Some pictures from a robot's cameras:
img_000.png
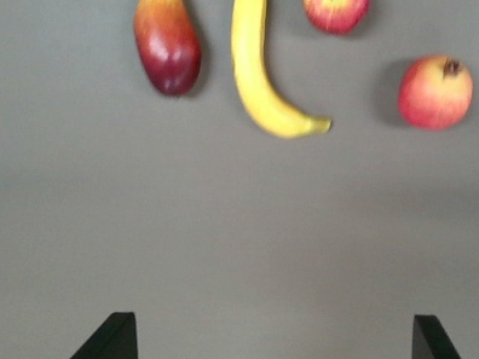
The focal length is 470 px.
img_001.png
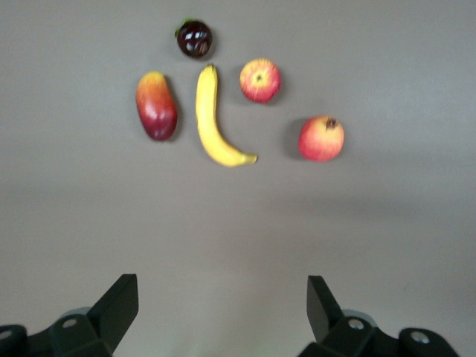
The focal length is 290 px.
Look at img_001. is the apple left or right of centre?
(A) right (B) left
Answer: (A)
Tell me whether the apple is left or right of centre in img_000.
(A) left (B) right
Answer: (B)
